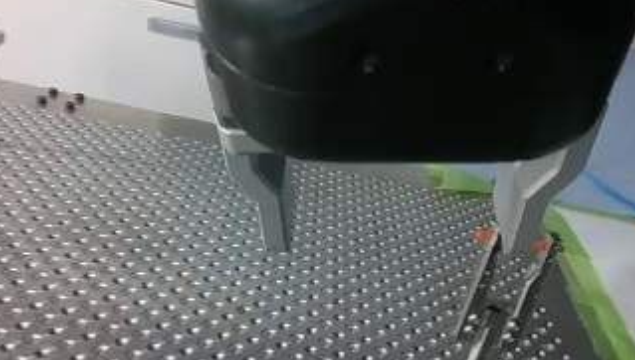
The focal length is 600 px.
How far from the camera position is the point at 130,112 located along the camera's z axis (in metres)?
0.713

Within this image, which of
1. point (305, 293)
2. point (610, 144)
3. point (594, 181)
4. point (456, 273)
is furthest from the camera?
point (610, 144)

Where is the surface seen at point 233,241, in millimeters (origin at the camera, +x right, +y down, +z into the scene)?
(-70, 52, 513)

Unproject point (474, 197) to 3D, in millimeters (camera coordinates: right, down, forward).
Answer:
(184, 21, 699)

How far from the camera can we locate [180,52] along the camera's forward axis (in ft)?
3.817

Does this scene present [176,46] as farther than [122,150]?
Yes

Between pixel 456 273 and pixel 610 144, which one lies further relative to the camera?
pixel 610 144

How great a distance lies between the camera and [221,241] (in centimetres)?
51.0

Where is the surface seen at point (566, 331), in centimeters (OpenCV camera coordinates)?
(20.8, 12.7, 49.2)

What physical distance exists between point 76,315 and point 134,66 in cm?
85.4

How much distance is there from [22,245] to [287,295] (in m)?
0.196

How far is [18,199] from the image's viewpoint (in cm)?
50.6

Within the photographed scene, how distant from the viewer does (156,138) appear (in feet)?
2.182

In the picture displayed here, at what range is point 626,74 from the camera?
107.2cm

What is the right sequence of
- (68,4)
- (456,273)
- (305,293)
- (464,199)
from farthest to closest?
(68,4)
(464,199)
(456,273)
(305,293)

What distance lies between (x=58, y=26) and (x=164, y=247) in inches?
32.20

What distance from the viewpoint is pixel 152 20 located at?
114.0 centimetres

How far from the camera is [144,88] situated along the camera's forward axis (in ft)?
3.924

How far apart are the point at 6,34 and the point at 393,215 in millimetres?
890

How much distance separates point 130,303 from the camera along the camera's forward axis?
420 mm

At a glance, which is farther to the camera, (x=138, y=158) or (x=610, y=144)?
(x=610, y=144)

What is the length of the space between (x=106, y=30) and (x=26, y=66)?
6.80 inches

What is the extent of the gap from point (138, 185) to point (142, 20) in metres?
0.664
